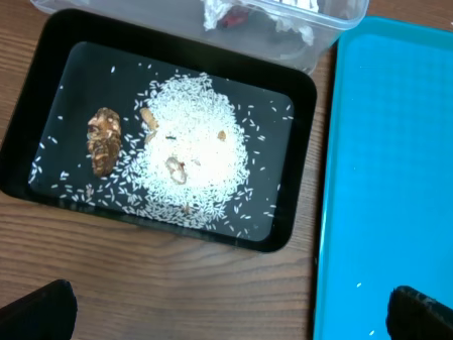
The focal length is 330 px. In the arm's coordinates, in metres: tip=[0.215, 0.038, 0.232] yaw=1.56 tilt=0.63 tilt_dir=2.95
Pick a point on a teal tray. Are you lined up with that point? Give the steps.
Teal tray: at (435, 211)
Going straight down, the gripper lands at: (199, 254)
Gap right in the image ≈ 0.265 m
Gap up in the image ≈ 0.050 m
Image right, in the arm's axes = (cos(yaw), sin(yaw)) = (cos(1.56), sin(1.56)) = (0.011, 1.000)
Image up, in the arm's axes = (-sin(yaw), cos(yaw)) = (-1.000, 0.011)
Move = gap right · image right + gap up · image up = 0.265 · (0.011, 1.000) + 0.050 · (-1.000, 0.011) = (-0.047, 0.266) m
New position = tip + move = (0.215, 0.038) + (-0.047, 0.266) = (0.168, 0.304) m
Distance to move = √((-0.047)² + 0.266²) = 0.270 m
Lined up (within 0.02 m)? 0.270 ≥ 0.02, so no
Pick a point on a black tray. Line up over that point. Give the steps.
Black tray: at (89, 43)
Going straight down, the gripper lands at: (199, 254)
Gap right in the image ≈ -0.122 m
Gap up in the image ≈ 0.217 m
Image right, in the arm's axes = (cos(yaw), sin(yaw)) = (cos(1.56), sin(1.56)) = (0.011, 1.000)
Image up, in the arm's axes = (-sin(yaw), cos(yaw)) = (-1.000, 0.011)
Move = gap right · image right + gap up · image up = -0.122 · (0.011, 1.000) + 0.217 · (-1.000, 0.011) = (-0.218, -0.120) m
New position = tip + move = (0.215, 0.038) + (-0.218, -0.120) = (-0.003, -0.082) m
Distance to move = √((-0.218)² + (-0.120)²) = 0.249 m
Lined up to begin with (within 0.02 m)? 0.249 ≥ 0.02, so no
